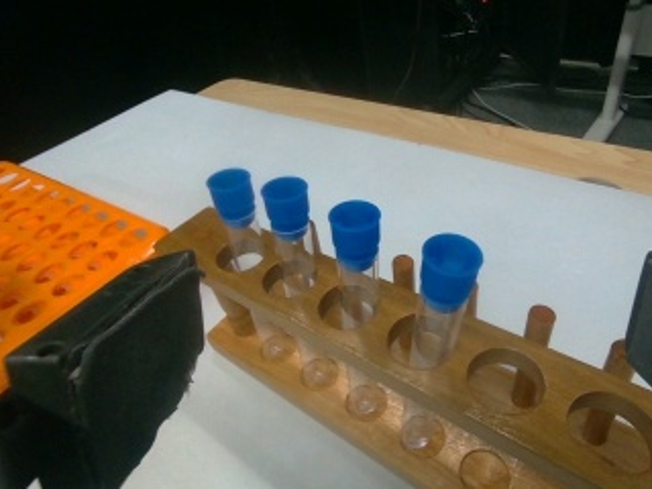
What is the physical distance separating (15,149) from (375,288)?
1.254 metres

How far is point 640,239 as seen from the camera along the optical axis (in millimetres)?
267

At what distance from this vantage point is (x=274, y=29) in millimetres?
1553

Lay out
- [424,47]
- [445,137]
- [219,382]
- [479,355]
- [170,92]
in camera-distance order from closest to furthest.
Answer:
[479,355] < [219,382] < [445,137] < [170,92] < [424,47]

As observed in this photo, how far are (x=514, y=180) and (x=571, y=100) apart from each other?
1.690m

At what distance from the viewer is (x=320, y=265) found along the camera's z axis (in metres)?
0.183

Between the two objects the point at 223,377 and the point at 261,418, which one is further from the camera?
the point at 223,377

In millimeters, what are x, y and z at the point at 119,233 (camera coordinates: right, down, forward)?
(-131, -7, 297)

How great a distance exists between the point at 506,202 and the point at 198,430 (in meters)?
0.253

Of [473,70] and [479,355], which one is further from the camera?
[473,70]

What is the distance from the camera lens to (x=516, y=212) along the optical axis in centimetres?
31.0

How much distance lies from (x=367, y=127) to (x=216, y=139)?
165 mm

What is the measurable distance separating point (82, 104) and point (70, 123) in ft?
0.190

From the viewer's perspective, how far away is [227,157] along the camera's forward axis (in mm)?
455

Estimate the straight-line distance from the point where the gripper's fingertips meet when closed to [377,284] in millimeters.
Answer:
45

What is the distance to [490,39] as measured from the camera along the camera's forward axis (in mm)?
1859

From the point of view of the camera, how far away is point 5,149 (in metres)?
1.108

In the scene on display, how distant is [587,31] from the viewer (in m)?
1.793

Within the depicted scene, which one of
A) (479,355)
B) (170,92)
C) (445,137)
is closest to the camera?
(479,355)

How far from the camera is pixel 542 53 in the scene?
5.014 feet

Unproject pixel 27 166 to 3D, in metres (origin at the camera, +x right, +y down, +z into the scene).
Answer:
(-0.330, -0.087, 0.523)

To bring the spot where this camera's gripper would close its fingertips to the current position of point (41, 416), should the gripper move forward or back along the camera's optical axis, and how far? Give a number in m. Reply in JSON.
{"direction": "back", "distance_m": 0.052}

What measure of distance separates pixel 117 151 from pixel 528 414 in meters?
0.508

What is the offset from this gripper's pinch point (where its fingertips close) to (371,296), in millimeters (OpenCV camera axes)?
(-3, 12, 42)

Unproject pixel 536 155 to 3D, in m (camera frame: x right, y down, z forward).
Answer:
(0.196, -0.082, 0.393)

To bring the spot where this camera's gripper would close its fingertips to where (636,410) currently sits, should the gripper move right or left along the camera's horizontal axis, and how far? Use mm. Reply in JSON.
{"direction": "right", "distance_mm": 66}

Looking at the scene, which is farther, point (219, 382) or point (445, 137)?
point (445, 137)
